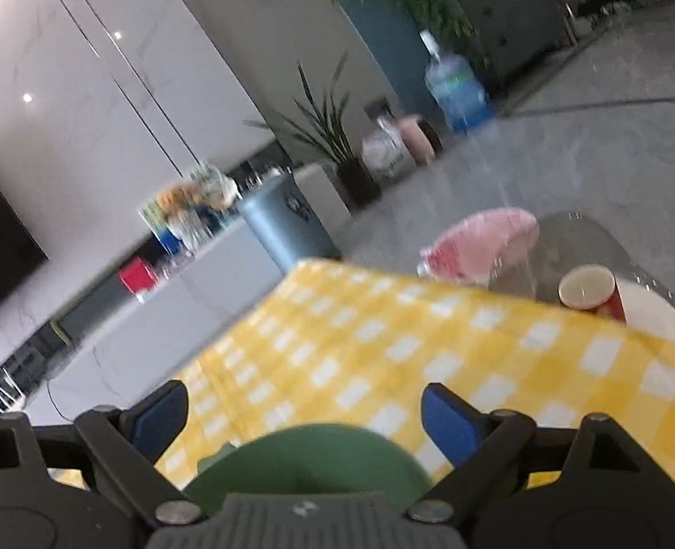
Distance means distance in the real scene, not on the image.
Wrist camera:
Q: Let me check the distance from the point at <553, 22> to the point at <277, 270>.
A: around 275 centimetres
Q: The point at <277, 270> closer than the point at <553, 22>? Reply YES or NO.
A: YES
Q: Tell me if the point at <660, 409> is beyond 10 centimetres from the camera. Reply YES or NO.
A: YES
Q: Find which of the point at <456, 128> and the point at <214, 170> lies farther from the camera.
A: the point at <456, 128>
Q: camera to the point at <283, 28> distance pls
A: around 199 centimetres
